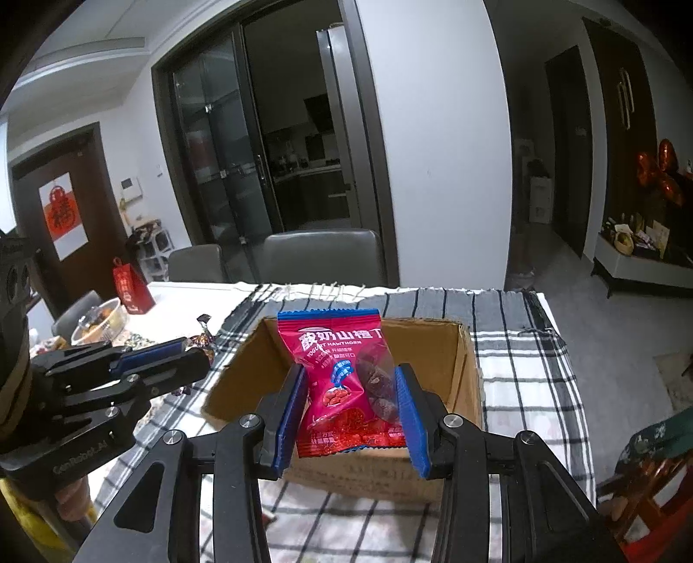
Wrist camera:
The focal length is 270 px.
Determine whether the surface at column 385, row 510 is positioned farther from the camera than the surface at column 284, row 264.
A) No B) Yes

A)

Determine whether the surface at column 537, row 234 is positioned farther from the camera than the surface at column 510, row 112.
A) Yes B) No

A)

Determine whether the surface at column 419, row 76 is positioned farther from the camera than the surface at column 502, row 367.
A) Yes B) No

A)

What's the distance to the surface at column 459, row 253 from the camera position?
A) 76.2 inches B) 51.1 inches

B)

